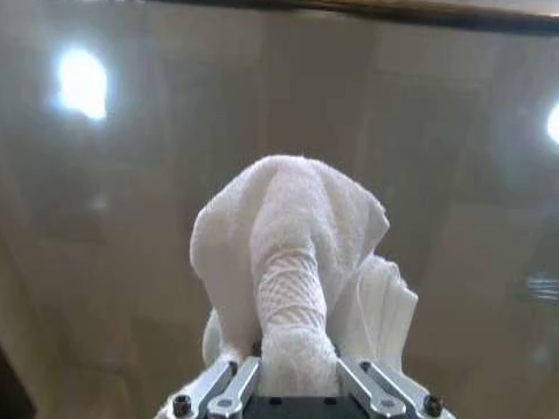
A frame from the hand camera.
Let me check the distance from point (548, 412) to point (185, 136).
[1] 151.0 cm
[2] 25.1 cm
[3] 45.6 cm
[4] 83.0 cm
1
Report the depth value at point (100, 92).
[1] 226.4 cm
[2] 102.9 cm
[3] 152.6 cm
2
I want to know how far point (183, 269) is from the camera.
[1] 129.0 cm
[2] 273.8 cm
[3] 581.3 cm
1
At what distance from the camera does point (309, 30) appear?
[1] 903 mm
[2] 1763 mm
1
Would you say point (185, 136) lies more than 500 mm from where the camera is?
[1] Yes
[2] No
1
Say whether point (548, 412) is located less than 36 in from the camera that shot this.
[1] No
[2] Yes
1
